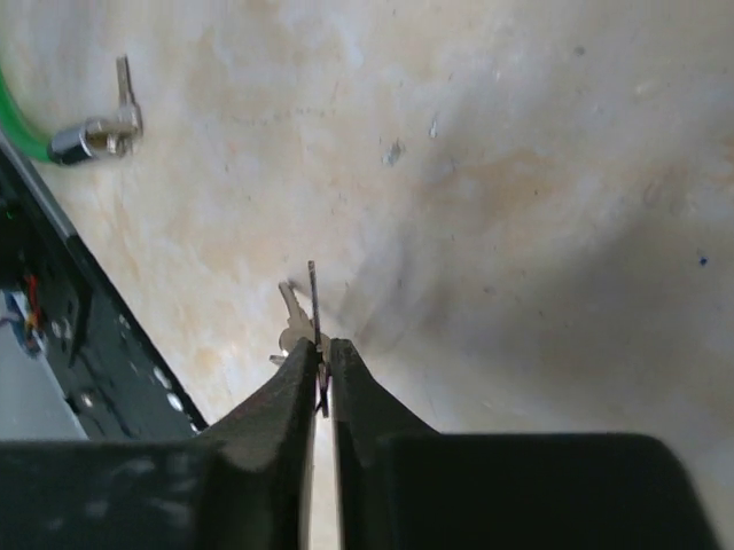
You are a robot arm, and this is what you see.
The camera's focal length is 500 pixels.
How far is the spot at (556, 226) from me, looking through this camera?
12.2 centimeters.

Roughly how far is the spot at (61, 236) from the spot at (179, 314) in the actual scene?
Approximately 14.6 centimeters.

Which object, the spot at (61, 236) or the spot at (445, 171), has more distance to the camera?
That's the spot at (61, 236).

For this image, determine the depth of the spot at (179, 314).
Looks like 24.1 centimeters.

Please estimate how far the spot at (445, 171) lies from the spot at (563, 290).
Looks like 4.4 centimeters.

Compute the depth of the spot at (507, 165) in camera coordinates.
The spot at (507, 165) sits about 12.7 centimeters away.

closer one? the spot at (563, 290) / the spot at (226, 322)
The nearer one is the spot at (563, 290).

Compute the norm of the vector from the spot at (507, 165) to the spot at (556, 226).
approx 2.0 centimeters

